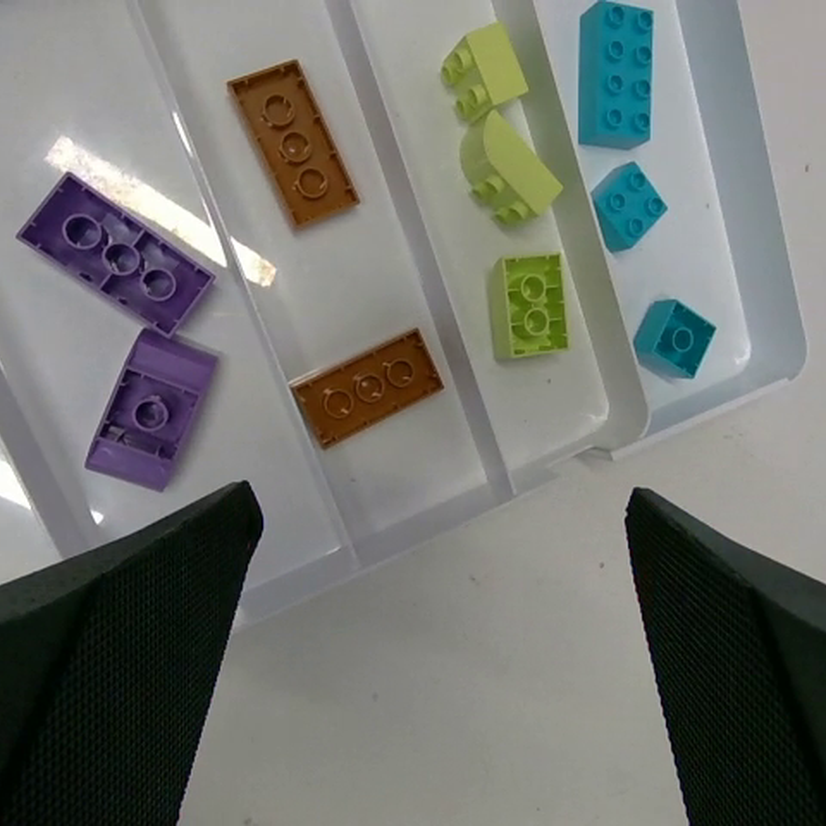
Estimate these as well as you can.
If a person described the lime green lego @ (480, 69) as being to the left of the purple lego @ (76, 228) here, did they make an error?
yes
If the camera were centred on the purple lego @ (76, 228) and should pan to centre the lime green lego @ (480, 69), which pan direction would be an error, left or right?
left
